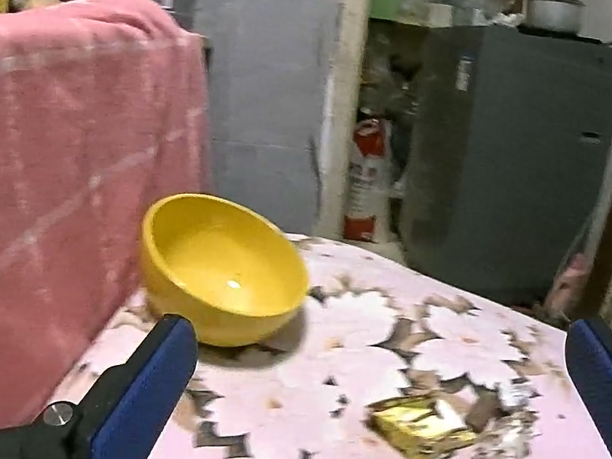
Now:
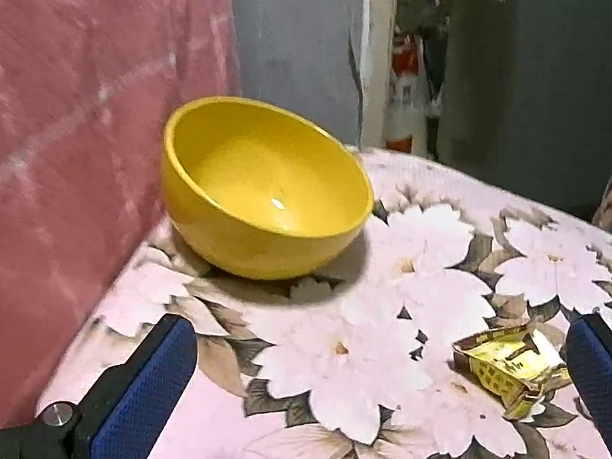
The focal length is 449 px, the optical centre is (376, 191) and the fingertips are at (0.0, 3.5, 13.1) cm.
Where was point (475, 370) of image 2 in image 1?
[384, 428]
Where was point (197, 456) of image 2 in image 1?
out of view
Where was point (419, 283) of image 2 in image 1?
[345, 356]
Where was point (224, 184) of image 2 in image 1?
[190, 266]
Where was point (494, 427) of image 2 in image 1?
out of view
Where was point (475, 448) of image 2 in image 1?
out of view
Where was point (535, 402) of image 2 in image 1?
[434, 457]
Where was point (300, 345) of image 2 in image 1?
[242, 399]
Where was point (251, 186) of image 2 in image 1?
[211, 268]
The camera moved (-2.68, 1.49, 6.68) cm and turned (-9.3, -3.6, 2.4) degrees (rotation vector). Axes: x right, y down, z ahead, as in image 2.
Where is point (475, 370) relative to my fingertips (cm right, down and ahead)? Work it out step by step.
Same point in image 1: (384, 428)
Lens distortion: too large to triangulate
Estimated depth ≈ 23.6 cm
Right of the camera ≈ 5.6 cm
Down from the camera ≈ 10.1 cm
Offset = (right, down, depth) - fingertips = (5.6, 10.1, 23.6) - (0.0, 3.5, 13.1) = (5.6, 6.6, 10.5) cm
Between the fingers? no
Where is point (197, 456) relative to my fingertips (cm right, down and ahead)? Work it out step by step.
Same point in image 1: out of view, so can't triangulate
Estimated depth ≈ 15.5 cm
Right of the camera ≈ -7.6 cm
Down from the camera ≈ 11.3 cm
Offset = (right, down, depth) - fingertips = (-7.6, 11.3, 15.5) - (0.0, 3.5, 13.1) = (-7.6, 7.8, 2.4) cm
Between the fingers? no
